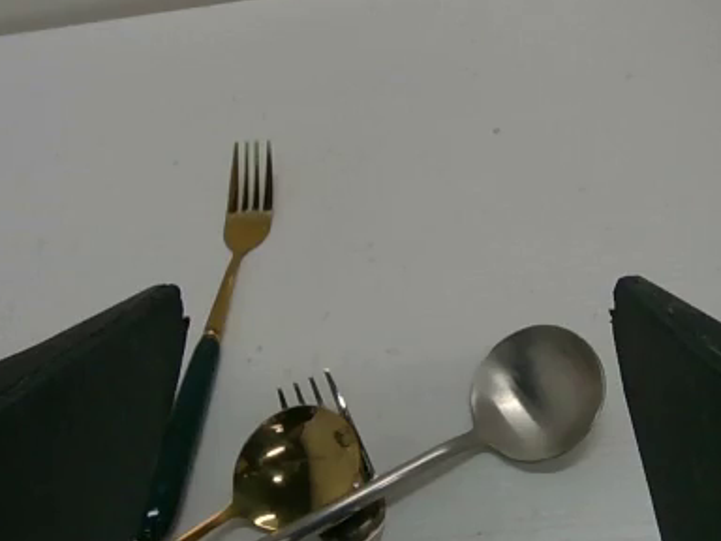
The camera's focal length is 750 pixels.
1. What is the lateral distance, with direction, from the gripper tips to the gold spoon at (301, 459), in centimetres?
left by 3.6 cm
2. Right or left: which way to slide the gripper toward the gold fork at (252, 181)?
left
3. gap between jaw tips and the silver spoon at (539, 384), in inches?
5.2 in
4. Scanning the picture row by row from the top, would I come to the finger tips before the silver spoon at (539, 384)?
yes
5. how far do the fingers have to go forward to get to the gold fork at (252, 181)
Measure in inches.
6.8 in
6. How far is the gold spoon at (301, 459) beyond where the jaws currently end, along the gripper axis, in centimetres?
1.3 cm
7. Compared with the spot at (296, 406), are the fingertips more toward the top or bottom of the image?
top
